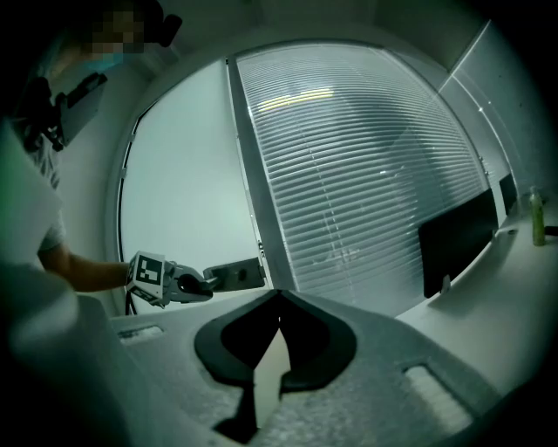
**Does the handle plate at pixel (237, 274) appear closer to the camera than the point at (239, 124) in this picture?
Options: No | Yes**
Yes

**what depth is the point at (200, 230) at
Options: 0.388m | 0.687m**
0.388m

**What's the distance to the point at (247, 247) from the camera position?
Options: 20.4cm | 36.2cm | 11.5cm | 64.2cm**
36.2cm

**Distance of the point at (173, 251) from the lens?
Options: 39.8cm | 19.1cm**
39.8cm

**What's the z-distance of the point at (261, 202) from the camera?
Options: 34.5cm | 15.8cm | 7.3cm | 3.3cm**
34.5cm

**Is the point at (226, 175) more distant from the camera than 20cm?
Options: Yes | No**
Yes

